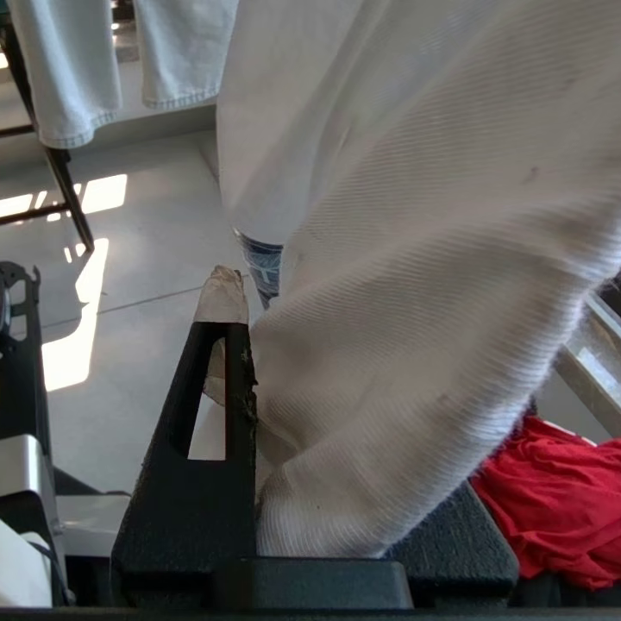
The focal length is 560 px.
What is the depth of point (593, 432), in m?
0.764
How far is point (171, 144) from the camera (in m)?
1.612
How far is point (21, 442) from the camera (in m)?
0.492
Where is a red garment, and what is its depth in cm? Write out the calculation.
Location: (599, 496)
Opposite edges: (573, 585), (608, 440)
Size in the image = sqrt((608 - 573)**2 + (585 - 440)**2) = 149 px
True size ~ 16.2 cm
Distance = focal length * true size / size in the image = 560 * 16.2 / 149 = 60.9 cm
